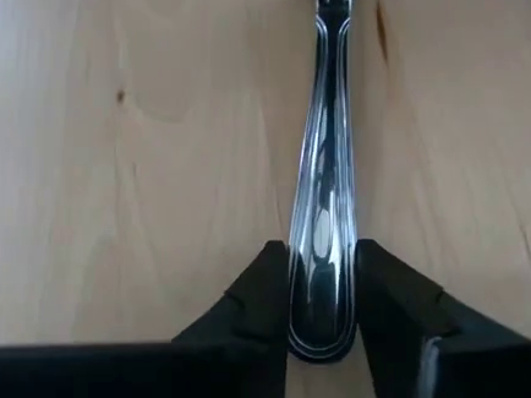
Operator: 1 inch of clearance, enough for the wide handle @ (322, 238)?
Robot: yes
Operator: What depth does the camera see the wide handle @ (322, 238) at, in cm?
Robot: 9.2 centimeters
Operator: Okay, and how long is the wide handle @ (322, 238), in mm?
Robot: 89 millimeters
